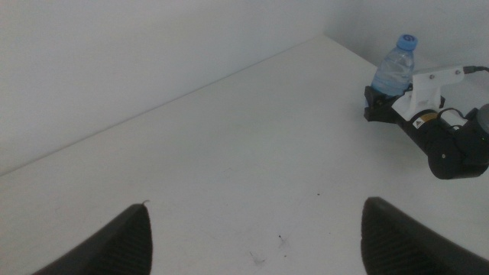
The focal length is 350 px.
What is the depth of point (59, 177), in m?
0.59
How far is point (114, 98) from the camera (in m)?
0.64
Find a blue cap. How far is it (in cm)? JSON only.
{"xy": [408, 40], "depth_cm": 59.2}
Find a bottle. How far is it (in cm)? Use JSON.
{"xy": [393, 76], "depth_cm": 62.3}
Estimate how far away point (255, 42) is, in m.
0.79
